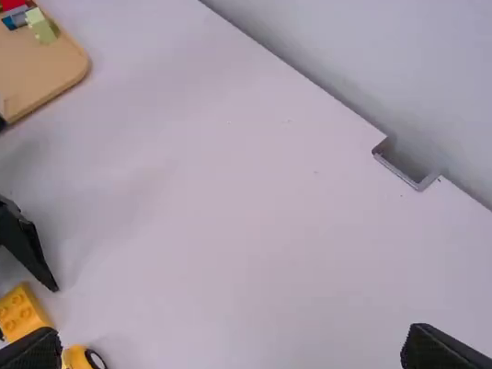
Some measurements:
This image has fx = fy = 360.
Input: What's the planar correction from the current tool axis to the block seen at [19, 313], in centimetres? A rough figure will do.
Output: 19 to the left, 14 down
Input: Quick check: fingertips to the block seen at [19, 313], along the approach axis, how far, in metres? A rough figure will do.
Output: 0.18
